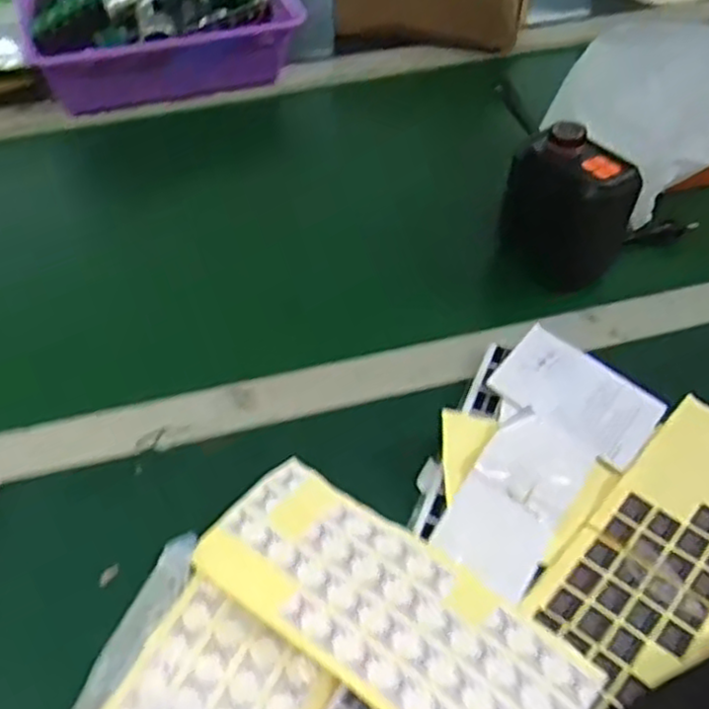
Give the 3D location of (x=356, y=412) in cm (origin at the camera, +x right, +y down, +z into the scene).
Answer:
(0.1, 4.0, 49.8)

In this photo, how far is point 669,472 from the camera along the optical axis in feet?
1.653

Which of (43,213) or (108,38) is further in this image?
(43,213)

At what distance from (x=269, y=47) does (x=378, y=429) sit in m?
0.462

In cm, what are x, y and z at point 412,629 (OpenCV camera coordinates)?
(3.0, 14.0, 36.3)

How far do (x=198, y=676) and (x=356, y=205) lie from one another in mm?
682

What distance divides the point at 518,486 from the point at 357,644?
13.9cm

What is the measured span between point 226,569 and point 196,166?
2.553 feet

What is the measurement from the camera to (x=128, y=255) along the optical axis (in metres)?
1.123

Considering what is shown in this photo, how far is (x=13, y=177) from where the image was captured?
780 millimetres

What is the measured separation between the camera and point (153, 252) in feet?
3.664

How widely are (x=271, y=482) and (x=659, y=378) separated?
0.322m

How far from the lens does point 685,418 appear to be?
0.499m

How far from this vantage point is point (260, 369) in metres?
1.129

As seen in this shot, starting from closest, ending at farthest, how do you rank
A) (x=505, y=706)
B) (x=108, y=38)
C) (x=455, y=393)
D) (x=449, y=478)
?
(x=505, y=706) → (x=449, y=478) → (x=455, y=393) → (x=108, y=38)

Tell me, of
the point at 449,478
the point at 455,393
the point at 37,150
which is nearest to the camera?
the point at 449,478

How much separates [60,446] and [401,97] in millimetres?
554

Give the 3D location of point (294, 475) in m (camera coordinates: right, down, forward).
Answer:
(-0.037, 0.074, 0.439)

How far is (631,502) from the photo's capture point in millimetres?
439

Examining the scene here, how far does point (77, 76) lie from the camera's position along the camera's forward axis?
2.381ft

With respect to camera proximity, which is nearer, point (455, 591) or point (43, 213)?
point (455, 591)

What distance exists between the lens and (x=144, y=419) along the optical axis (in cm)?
48.0

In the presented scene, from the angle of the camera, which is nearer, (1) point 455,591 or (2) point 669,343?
(1) point 455,591
